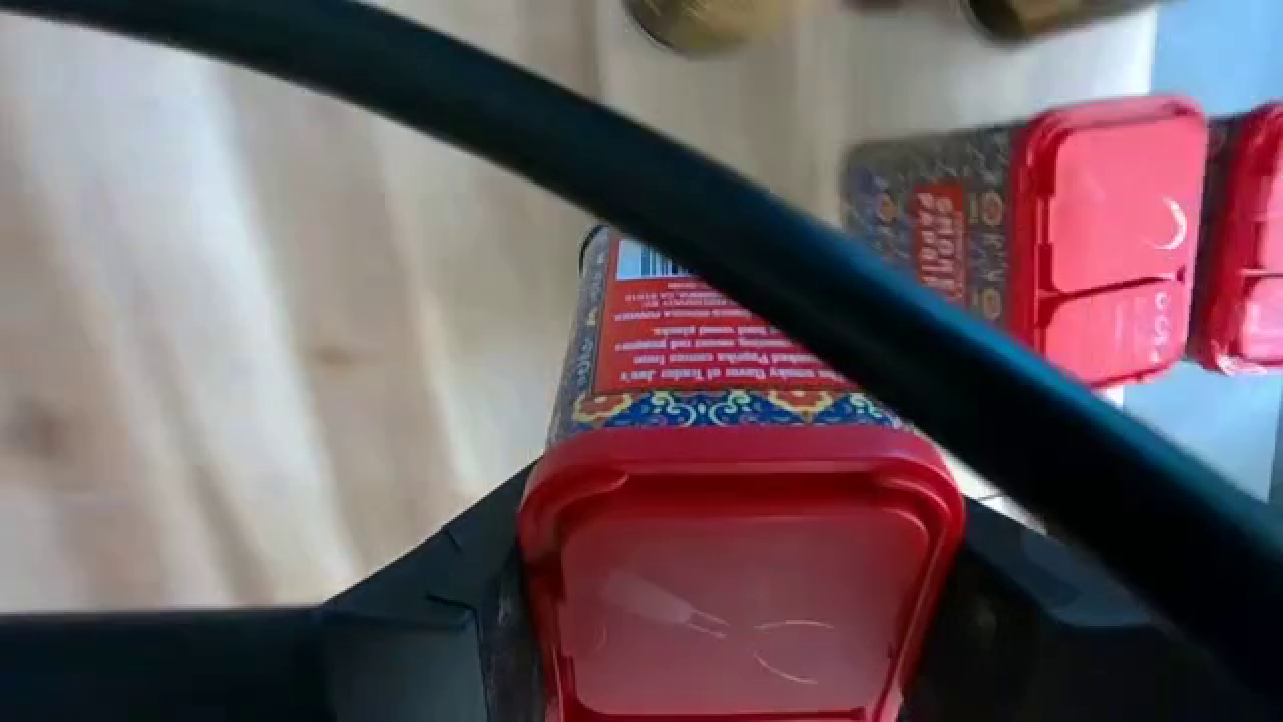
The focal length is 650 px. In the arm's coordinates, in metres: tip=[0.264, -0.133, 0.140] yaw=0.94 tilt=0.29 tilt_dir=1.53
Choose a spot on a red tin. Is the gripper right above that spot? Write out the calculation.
Red tin: pixel (740, 510)
Going straight down, the gripper lands at: (711, 474)
Error right in the image ≈ -0.010 m, ignoring height (the point only appears right of the landing spot because of the viewpoint)
Error up in the image ≈ 0.011 m, ignoring height (the point only appears below the landing spot because of the viewpoint)
Image right, in the arm's axes = (cos(yaw), sin(yaw)) = (cos(0.94), sin(0.94)) = (0.590, 0.808)
Image up, in the arm's axes = (-sin(yaw), cos(yaw)) = (-0.808, 0.590)
Move = error right * image right + error up * image up = -0.010 * (0.590, 0.808) + 0.011 * (-0.808, 0.590) = (-0.015, -0.002) m
Goal = tip + move = (0.264, -0.133) + (-0.015, -0.002) = (0.249, -0.135) m
Distance to move = sqrt((-0.015)^2 + (-0.002)^2) = 0.015 m
Lined up (within 0.02 m)? 0.015 < 0.02, so yes
